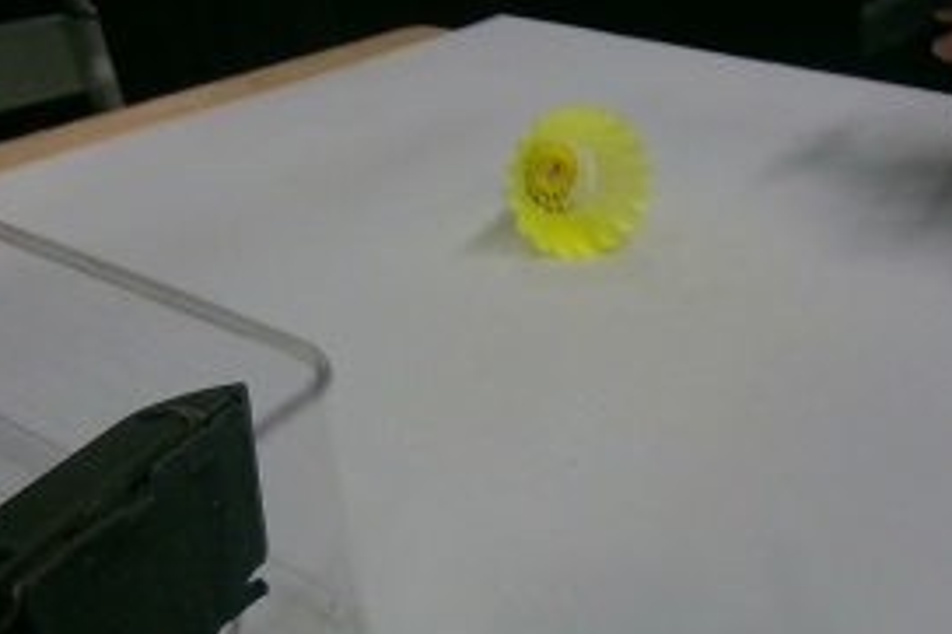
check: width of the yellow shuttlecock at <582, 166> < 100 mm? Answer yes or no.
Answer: yes
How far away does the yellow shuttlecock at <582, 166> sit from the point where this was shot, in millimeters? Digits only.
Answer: 333
